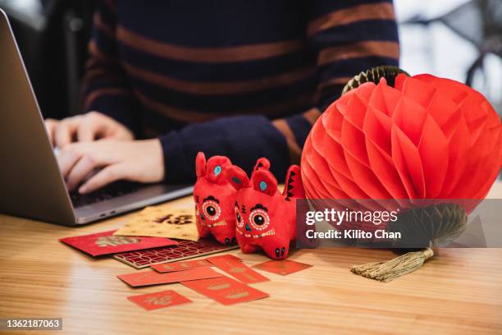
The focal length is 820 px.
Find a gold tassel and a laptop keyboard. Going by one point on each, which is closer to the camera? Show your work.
Gold tassel: at (394, 266), depth: about 87.0 cm
Laptop keyboard: at (103, 193), depth: about 124.0 cm
Compare the depths: 87.0 < 124.0
Closer: gold tassel
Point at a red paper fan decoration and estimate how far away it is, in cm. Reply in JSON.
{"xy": [404, 158], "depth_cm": 86.1}
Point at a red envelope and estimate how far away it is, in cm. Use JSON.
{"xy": [172, 253], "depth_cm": 93.7}
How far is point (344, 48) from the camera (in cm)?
134.3
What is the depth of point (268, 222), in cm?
89.3
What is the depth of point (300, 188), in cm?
93.9
